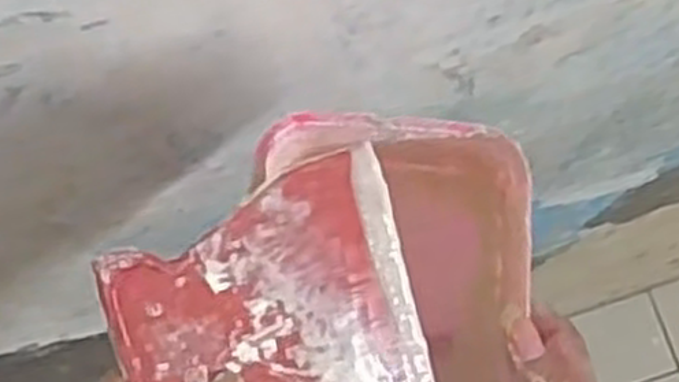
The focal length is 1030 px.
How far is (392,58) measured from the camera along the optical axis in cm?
53.0

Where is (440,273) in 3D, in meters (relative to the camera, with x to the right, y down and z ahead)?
(0.045, 0.036, 0.457)

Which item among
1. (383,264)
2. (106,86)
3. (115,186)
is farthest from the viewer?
(115,186)

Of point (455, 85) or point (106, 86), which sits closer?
point (106, 86)

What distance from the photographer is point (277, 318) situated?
359mm

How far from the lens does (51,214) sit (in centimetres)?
58.6

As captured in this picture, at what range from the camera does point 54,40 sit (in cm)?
42.1

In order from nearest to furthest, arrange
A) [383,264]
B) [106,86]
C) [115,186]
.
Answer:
[383,264] < [106,86] < [115,186]

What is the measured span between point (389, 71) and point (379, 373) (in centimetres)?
21.4

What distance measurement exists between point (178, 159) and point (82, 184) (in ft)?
0.17

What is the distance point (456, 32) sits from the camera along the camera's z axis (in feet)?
1.70

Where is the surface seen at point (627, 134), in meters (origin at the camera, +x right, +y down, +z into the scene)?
(0.218, -0.042, 0.760)

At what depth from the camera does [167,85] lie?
19.15 inches

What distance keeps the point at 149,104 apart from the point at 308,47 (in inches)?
3.18

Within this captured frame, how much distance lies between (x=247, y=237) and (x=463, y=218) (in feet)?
0.43

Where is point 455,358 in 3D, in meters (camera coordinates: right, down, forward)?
(0.051, 0.074, 0.455)

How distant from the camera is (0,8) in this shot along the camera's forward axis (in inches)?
15.42

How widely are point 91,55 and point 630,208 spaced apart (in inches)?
25.57

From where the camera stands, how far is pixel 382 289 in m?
0.38

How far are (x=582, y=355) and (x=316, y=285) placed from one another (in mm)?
129

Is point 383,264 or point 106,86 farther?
point 106,86

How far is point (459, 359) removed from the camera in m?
0.45
